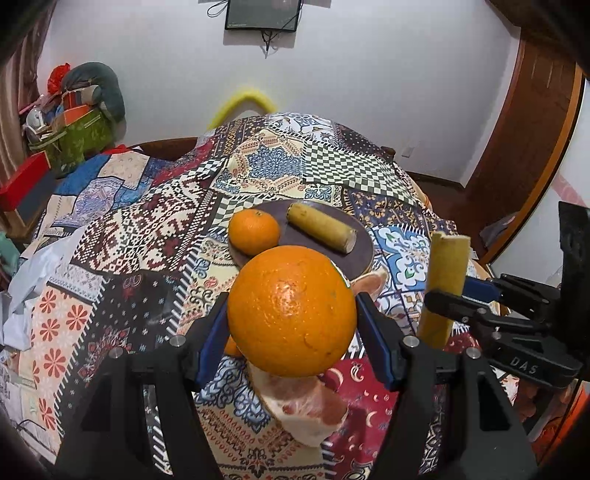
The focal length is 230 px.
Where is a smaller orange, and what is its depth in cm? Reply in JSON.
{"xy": [253, 230], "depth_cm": 25.7}
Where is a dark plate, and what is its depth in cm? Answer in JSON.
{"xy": [355, 264], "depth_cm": 28.2}
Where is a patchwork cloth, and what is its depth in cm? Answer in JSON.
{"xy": [150, 265], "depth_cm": 22.5}
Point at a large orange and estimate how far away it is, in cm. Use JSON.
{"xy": [291, 309], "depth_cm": 8.5}
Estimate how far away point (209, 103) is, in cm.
117.5
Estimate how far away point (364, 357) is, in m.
0.199
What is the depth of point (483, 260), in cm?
102.9
